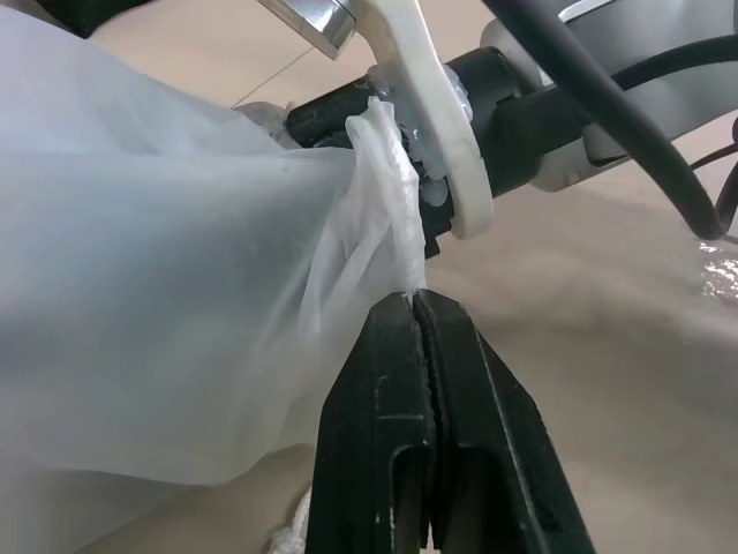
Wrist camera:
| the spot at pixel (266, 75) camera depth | 310mm |
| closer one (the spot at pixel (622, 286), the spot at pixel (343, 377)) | the spot at pixel (343, 377) |
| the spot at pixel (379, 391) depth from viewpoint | 64mm |
